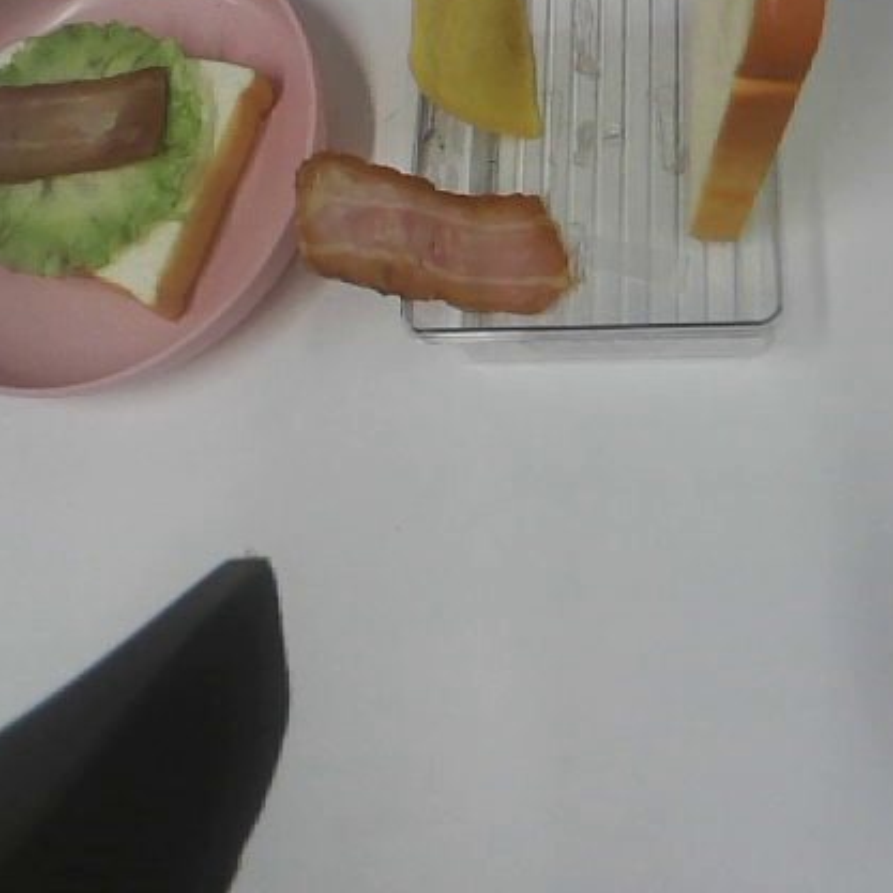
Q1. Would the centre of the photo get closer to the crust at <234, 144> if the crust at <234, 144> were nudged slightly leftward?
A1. no

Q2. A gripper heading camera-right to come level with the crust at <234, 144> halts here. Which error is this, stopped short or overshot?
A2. overshot

